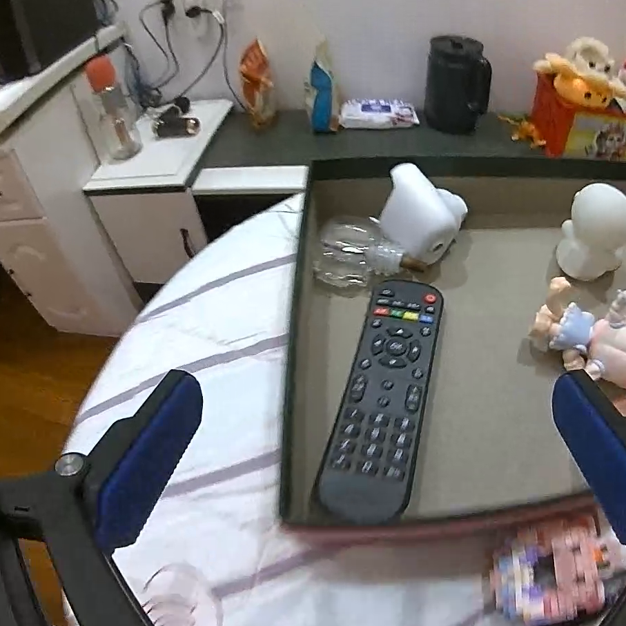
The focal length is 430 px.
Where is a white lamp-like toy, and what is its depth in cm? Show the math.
Pixel: (422, 214)
Edge pixels: (388, 197), (453, 242)
Size in pixels = √((453 - 388)² + (242 - 197)²) = 79 px
Real size ≈ 5.1 cm
Distance from the camera = focal length × real size / size in pixels = 430 × 5.1 / 79 = 27.8 cm
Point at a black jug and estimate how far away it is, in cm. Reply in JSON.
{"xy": [456, 83], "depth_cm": 91.6}
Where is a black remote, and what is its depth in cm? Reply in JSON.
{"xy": [384, 405], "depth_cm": 20.6}
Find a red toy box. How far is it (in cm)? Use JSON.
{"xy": [598, 121], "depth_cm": 86.1}
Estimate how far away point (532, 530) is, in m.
0.156
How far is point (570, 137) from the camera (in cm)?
90.3
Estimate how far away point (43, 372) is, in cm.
96.1
